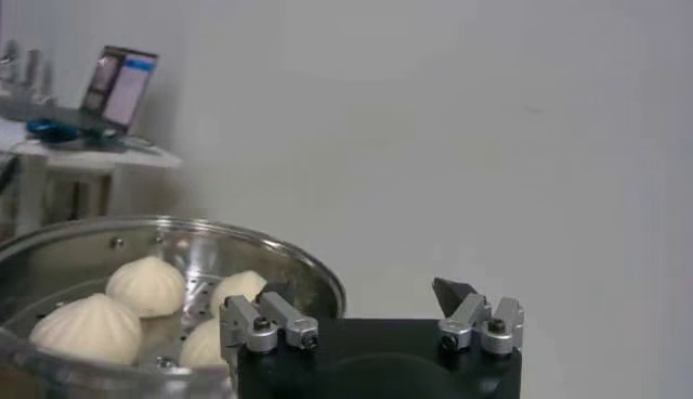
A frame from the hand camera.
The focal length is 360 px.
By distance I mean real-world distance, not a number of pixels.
- what is distance between the spot at 354,29 and the spot at 34,273
- About 566 millimetres
- What distance separates the spot at 64,56 from the camera?
- About 1435 millimetres
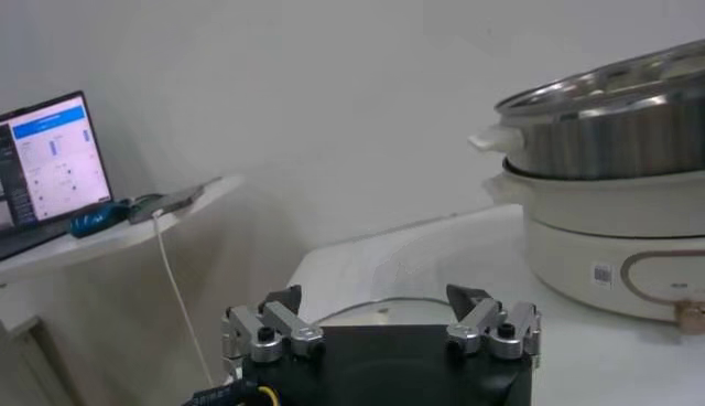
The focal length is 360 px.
- what is distance between the spot at 64,349 and the spot at 219,171
- About 777 millimetres
- What distance separates the spot at 64,349 from the camera?
- About 1038 millimetres
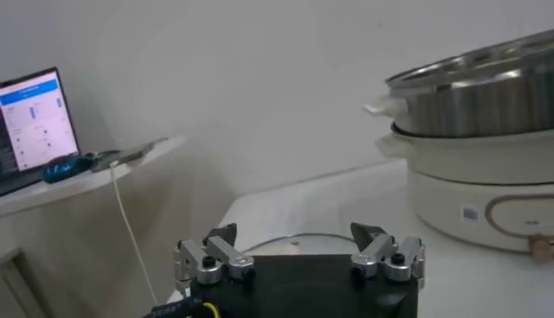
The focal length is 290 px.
- what is distance between the spot at 209,79 and the spot at 138,14
- About 232 millimetres
- What distance separates the spot at 438,229 from the camera?
- About 390 millimetres
